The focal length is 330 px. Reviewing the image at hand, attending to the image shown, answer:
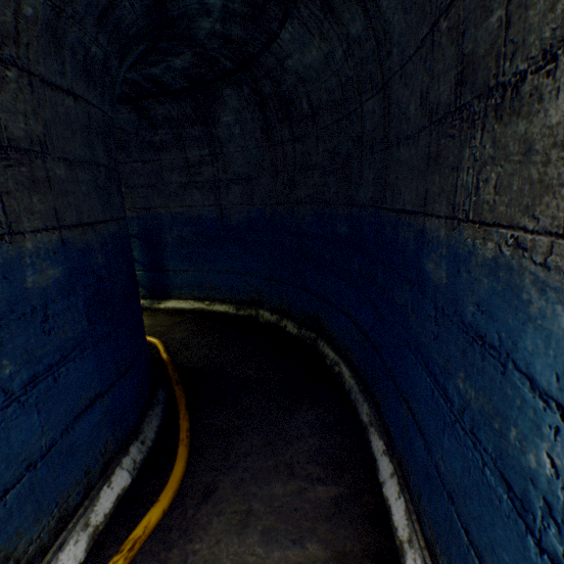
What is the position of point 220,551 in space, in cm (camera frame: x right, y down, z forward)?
(-31, 134, 163)

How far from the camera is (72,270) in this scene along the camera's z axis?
5.47ft

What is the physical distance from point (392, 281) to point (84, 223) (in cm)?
175

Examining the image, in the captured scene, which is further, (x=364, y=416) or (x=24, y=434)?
(x=364, y=416)

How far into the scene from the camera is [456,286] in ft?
3.62

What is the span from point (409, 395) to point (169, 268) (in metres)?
4.32

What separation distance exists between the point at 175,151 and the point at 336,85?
283cm

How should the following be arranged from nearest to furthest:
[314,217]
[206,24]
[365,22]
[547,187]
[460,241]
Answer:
1. [547,187]
2. [460,241]
3. [365,22]
4. [206,24]
5. [314,217]

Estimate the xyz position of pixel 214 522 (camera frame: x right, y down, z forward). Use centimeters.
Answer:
(-37, 131, 178)

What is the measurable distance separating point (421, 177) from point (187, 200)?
156 inches

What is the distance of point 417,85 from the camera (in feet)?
4.60

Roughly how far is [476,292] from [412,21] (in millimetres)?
1172

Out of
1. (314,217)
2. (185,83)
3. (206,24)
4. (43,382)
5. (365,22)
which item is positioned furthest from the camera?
(185,83)

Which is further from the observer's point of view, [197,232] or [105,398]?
[197,232]

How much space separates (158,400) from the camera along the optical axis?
2.71 m

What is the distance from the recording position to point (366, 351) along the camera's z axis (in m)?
2.53

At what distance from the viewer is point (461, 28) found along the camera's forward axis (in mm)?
1005

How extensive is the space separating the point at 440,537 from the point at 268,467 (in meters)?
1.11

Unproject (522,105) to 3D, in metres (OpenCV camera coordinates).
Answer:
(0.54, -0.40, 0.75)

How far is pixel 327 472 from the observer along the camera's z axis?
2068 millimetres

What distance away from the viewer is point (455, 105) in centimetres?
108

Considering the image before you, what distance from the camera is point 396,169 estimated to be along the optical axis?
1722 mm

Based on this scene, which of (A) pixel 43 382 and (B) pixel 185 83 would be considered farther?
(B) pixel 185 83
